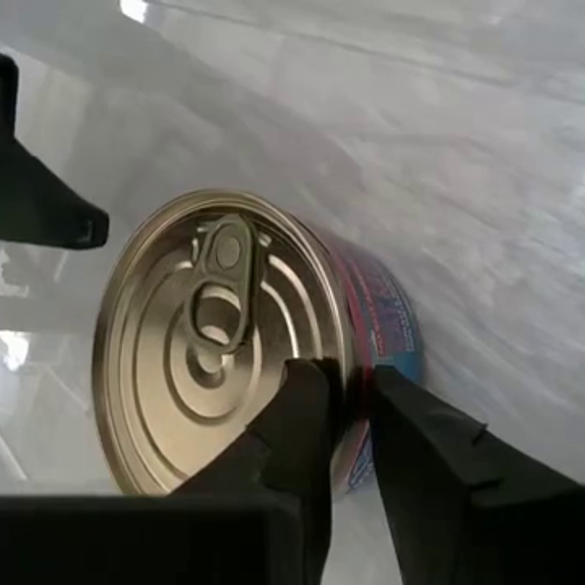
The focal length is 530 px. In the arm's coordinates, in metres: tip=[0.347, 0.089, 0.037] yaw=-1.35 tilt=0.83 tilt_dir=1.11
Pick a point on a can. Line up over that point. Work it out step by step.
Can: at (242, 293)
Spot straight below the gripper: (427, 381)
Offset right in the picture ≈ -0.020 m
Offset up in the picture ≈ 0.020 m
Picture right, in the arm's axes = (cos(yaw), sin(yaw)) = (cos(-1.35), sin(-1.35)) = (0.219, -0.976)
Picture up, in the arm's axes = (-sin(yaw), cos(yaw)) = (0.976, 0.219)
Move = offset right × picture right + offset up × picture up = -0.020 × (0.219, -0.976) + 0.020 × (0.976, 0.219) = (0.015, 0.024) m
Goal = tip + move = (0.347, 0.089) + (0.015, 0.024) = (0.362, 0.113) m
Distance to move = √(0.015² + 0.024²) = 0.028 m
Lined up already (within 0.02 m)? 0.028 ≥ 0.02, so no
